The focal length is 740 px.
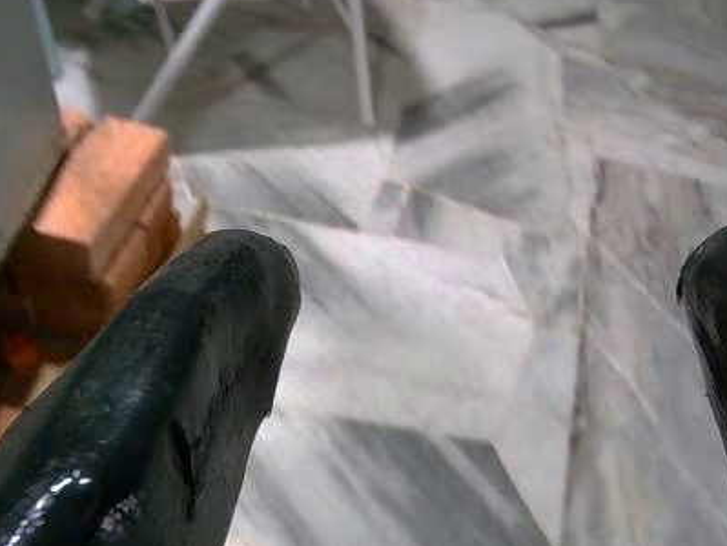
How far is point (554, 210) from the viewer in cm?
123.3

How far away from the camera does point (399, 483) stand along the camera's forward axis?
2.947 feet

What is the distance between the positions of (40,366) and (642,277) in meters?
0.87

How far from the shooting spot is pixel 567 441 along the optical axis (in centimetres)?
95.6

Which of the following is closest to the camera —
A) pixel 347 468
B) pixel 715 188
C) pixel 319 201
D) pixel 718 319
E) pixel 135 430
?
pixel 135 430

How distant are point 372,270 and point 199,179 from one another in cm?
31.5

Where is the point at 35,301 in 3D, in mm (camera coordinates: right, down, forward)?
(-383, 32, 901)

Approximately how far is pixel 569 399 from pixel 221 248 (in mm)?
968

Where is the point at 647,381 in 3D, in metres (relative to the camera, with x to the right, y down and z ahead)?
(0.406, 0.155, 1.030)

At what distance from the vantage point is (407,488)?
89.4 cm

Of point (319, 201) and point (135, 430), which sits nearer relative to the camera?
point (135, 430)

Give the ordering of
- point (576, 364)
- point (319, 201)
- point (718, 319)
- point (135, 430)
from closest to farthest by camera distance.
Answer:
point (135, 430) < point (718, 319) < point (576, 364) < point (319, 201)

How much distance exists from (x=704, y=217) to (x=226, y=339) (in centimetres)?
135.7

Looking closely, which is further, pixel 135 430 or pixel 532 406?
pixel 532 406

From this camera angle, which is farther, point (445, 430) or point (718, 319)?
point (445, 430)

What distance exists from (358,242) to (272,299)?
1.04m

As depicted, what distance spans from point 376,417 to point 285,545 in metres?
0.19

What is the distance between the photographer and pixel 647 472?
0.94 meters

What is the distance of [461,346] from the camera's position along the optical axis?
103.1 cm

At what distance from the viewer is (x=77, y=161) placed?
884 millimetres

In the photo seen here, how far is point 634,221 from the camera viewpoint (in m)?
1.24

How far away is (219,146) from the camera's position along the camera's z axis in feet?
4.03

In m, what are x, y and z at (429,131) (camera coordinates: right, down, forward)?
(0.119, -0.258, 1.328)
